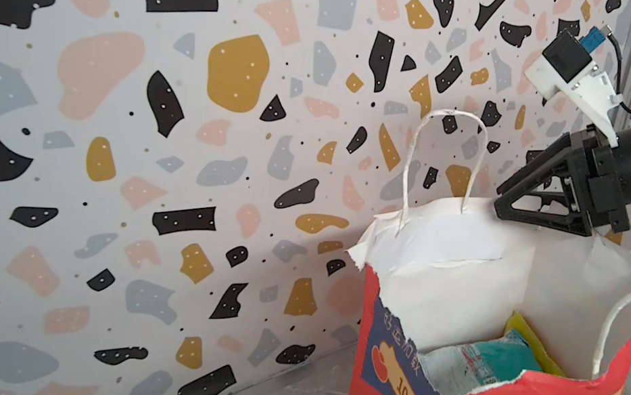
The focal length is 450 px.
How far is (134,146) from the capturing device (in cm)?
42.3

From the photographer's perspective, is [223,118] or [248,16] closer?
[248,16]

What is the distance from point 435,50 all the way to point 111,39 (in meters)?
0.304

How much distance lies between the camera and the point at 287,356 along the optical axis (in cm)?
58.2

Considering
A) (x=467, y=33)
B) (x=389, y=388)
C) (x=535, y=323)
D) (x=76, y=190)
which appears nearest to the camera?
(x=389, y=388)

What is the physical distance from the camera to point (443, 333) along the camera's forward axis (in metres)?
0.399

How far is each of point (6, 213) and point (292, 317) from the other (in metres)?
0.279

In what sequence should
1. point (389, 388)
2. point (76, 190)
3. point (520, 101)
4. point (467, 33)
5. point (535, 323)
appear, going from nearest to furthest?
point (389, 388), point (535, 323), point (76, 190), point (467, 33), point (520, 101)

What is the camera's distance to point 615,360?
0.732 ft

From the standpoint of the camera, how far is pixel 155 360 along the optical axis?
1.681ft

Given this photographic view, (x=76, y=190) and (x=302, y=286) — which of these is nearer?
(x=76, y=190)

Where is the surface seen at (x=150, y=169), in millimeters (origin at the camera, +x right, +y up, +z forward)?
(-131, 23, 435)

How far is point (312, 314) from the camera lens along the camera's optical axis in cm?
57.4

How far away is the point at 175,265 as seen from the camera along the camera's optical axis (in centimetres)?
48.0

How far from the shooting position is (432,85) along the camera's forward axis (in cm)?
51.4

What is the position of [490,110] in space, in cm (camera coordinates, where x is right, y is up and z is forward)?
(23.1, 10.8, 56.4)

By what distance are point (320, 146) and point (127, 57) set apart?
181mm

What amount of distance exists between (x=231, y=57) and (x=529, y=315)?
1.136 ft

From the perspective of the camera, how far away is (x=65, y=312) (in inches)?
17.98

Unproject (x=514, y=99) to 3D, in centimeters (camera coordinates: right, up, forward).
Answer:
(27.1, 12.6, 57.4)

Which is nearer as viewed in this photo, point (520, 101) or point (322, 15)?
point (322, 15)

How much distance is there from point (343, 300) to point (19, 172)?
0.339 meters

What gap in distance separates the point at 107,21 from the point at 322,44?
6.65 inches
